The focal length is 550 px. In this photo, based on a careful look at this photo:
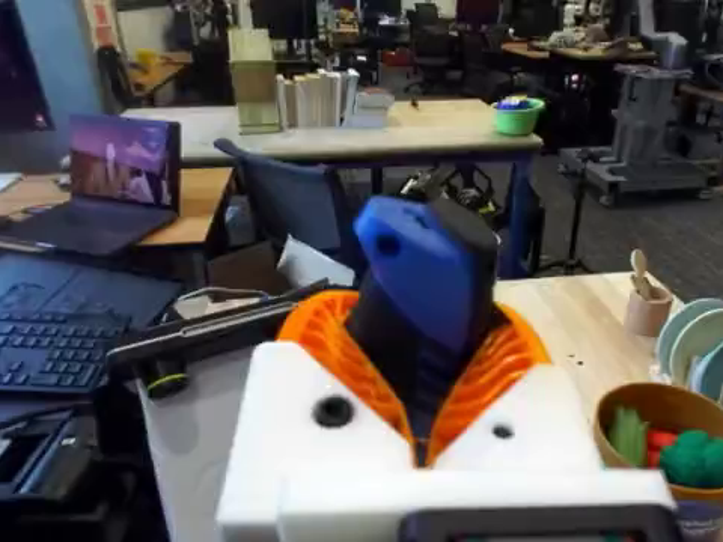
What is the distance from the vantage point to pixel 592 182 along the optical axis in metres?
3.991

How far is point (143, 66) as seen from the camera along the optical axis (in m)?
4.565

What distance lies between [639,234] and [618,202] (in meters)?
0.578

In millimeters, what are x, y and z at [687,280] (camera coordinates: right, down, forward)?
(1703, 52, 2738)

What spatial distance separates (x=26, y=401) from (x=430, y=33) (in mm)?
5307

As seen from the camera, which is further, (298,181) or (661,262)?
(661,262)

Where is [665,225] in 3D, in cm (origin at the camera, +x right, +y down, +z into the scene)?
(196.6, -29.8, 340.6)

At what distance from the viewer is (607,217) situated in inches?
139.42

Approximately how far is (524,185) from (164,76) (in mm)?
3057

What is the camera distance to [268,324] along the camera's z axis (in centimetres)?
30.3

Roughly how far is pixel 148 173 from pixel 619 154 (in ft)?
11.945

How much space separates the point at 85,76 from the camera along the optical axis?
279.0 centimetres

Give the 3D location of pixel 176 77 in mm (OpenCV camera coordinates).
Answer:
(-1456, -1542, 4512)

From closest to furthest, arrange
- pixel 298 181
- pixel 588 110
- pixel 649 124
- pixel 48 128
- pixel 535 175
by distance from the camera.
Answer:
pixel 298 181 → pixel 48 128 → pixel 649 124 → pixel 535 175 → pixel 588 110

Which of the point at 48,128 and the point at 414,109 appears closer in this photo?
the point at 48,128

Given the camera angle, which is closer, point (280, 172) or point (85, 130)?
point (280, 172)

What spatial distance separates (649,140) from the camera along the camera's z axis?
3908mm

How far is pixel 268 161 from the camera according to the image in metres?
1.441

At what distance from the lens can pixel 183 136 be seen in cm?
236.0

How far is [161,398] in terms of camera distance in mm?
280

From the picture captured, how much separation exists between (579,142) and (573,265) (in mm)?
2451

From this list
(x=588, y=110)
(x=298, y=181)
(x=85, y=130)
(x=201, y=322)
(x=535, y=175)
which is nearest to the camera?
(x=201, y=322)

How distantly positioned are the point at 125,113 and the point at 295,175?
174.8cm
